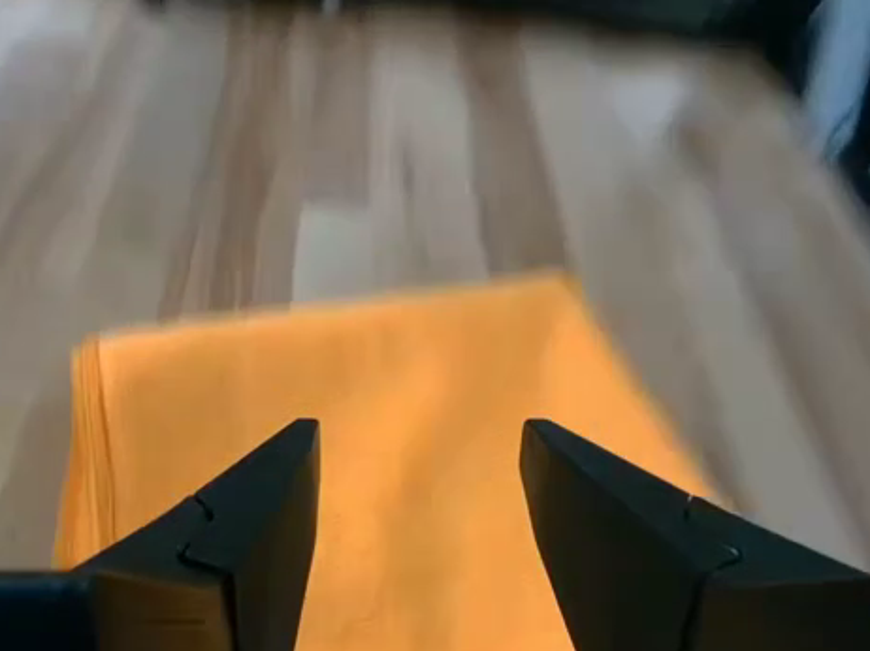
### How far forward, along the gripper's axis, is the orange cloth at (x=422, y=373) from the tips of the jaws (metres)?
0.130

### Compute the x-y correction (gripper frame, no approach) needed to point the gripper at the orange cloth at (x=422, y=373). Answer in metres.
0.008 to the right, 0.039 down

